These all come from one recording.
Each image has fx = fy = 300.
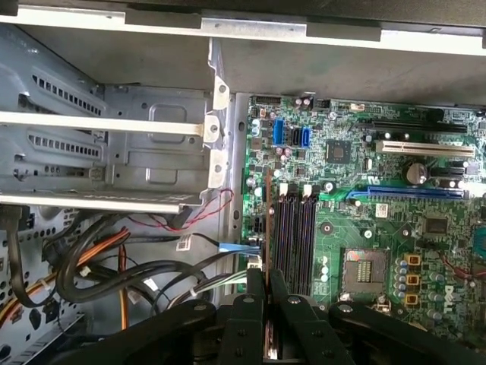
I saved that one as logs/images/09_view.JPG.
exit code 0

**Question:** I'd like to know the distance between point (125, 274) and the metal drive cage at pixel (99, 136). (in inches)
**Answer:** about 5.1 inches

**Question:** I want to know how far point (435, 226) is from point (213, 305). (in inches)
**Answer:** about 10.3 inches

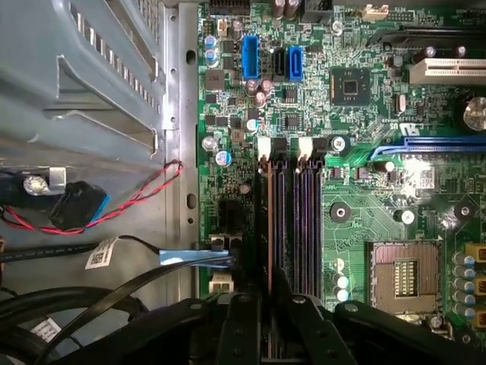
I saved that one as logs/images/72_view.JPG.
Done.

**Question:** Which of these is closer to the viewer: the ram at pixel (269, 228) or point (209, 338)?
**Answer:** point (209, 338)

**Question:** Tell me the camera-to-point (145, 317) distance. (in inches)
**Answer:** about 3.8 inches

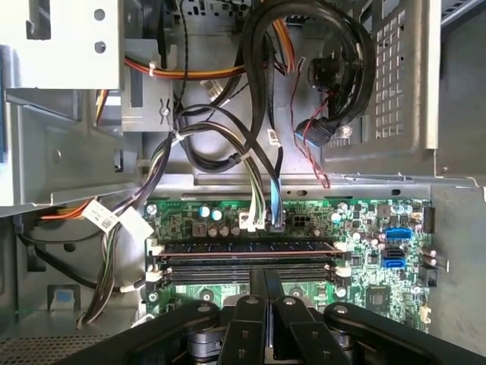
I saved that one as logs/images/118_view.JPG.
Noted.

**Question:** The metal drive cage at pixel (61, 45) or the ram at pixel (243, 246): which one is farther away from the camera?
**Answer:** the ram

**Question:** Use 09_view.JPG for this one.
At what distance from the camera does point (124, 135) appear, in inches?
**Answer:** about 11.4 inches

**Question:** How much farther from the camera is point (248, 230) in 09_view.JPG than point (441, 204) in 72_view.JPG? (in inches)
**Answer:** 4.1 inches

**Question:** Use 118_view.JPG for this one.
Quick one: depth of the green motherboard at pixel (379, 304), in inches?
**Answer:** about 10.2 inches

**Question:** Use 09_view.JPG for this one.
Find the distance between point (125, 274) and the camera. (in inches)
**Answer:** about 8.8 inches

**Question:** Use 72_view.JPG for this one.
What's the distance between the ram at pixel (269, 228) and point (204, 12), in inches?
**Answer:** about 4.9 inches

